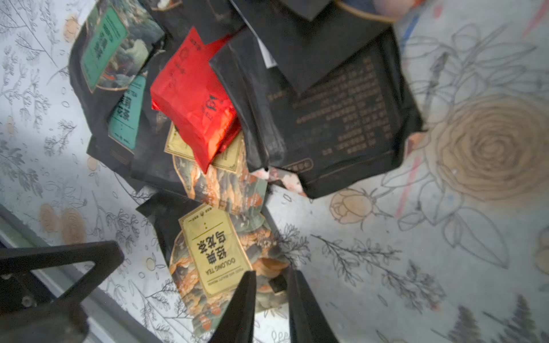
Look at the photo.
### From the wrist camera view, how far is the red sachet located at (189, 95) from the fingertips, in inches? No need to be exact. Leave out the unit.
4

